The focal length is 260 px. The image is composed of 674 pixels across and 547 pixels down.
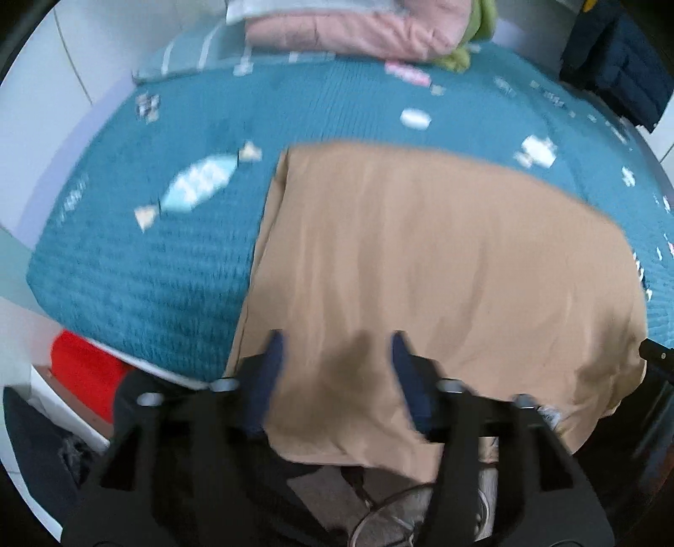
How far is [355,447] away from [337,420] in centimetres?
2.3

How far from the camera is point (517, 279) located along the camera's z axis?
18.5 centimetres

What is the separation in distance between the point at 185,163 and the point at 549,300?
433 millimetres

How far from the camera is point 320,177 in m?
0.197

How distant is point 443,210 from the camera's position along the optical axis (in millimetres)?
190

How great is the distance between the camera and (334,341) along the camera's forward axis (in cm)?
16.4

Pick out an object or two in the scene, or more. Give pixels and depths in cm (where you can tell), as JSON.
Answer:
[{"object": "teal bed cover", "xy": [146, 260], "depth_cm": 21.5}, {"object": "dark jacket", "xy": [619, 64]}, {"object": "large tan garment", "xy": [421, 260], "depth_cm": 18.0}]

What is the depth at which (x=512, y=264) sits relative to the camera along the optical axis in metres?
0.187

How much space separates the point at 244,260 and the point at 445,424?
0.655 feet

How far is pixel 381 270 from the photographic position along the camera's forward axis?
0.579 ft

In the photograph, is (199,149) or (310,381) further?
(199,149)

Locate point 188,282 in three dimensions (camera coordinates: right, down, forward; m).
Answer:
(-0.134, 0.011, 0.207)

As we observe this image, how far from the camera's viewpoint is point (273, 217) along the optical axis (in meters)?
0.210

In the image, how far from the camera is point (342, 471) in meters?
0.478

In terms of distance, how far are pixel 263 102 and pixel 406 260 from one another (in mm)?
328

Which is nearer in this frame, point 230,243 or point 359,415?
point 359,415

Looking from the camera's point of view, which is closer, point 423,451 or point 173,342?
point 423,451

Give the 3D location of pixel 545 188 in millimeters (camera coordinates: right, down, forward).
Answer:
(237, -93, 211)
